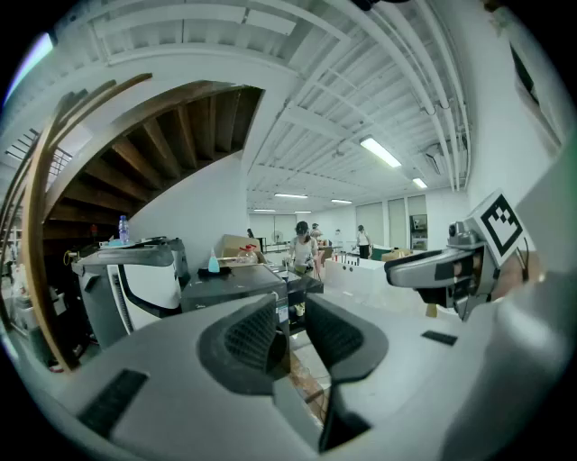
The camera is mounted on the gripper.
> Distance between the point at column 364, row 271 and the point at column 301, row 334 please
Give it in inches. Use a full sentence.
From the point at column 364, row 271 to the point at column 301, row 334 it is 75.7 in.
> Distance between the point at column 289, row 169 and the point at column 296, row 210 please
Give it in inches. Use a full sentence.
From the point at column 289, row 169 to the point at column 296, row 210 it is 126.2 in.
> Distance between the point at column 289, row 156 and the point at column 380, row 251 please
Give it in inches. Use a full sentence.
From the point at column 289, row 156 to the point at column 380, row 251 it is 191.0 in.
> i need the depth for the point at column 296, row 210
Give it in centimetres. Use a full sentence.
The estimated depth of the point at column 296, row 210 from the camera is 628.9 cm.
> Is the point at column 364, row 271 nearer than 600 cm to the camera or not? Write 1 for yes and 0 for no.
1
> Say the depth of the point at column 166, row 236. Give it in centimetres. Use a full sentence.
From the lens, the point at column 166, row 236 is about 148.7 cm away.
